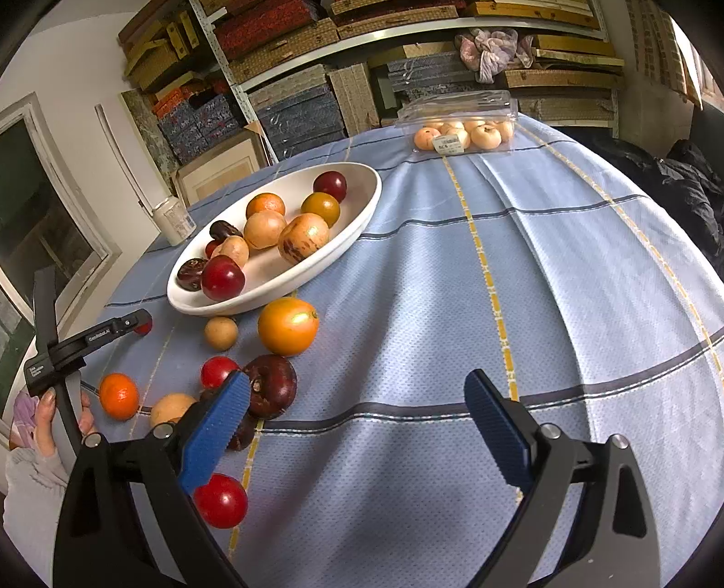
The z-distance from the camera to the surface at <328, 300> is 21cm.
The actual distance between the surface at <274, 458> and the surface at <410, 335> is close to 11cm.
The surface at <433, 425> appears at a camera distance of 12cm.
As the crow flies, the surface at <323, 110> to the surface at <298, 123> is 14cm.
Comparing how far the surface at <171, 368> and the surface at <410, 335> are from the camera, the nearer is the surface at <410, 335>.
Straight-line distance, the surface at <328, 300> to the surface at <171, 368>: 17cm.
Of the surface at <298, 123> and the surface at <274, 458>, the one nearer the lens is the surface at <274, 458>.
